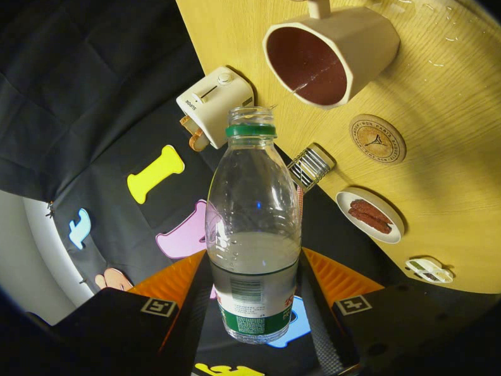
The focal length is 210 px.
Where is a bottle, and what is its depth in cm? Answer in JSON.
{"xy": [250, 214], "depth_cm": 10.5}
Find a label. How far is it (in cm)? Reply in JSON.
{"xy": [253, 294], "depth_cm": 10.1}
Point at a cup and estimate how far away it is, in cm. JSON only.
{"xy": [329, 41], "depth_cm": 8.8}
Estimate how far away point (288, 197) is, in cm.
11.3
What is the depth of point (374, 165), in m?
0.311
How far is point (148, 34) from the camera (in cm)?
58.7
